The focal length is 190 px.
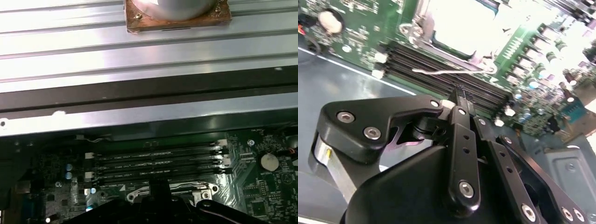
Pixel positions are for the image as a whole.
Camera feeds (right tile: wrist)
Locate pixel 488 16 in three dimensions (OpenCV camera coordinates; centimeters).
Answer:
(3.4, -7.7, 15.1)

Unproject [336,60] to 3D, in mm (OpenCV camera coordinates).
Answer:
(-120, -55, 200)

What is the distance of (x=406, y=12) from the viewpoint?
0.533ft

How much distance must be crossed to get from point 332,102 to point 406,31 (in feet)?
0.401

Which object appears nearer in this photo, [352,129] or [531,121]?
[352,129]

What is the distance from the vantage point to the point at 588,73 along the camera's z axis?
0.181 metres

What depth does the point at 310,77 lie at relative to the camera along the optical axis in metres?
0.174

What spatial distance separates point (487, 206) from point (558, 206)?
3.4 centimetres

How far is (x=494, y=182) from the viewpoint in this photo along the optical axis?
0.079 m

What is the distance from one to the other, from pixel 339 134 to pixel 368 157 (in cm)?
1.3

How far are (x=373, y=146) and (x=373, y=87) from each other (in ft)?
0.478

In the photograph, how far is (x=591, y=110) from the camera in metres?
0.175

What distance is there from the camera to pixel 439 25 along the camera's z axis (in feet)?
0.523

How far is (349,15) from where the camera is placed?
169 mm

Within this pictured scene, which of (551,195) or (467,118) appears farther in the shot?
(467,118)

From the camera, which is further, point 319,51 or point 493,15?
point 319,51

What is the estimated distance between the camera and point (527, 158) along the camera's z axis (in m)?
0.107

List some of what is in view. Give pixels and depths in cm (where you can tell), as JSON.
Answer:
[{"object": "thin wire lever", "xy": [451, 71]}, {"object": "shiny silver square cpu", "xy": [459, 28], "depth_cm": 15.9}]
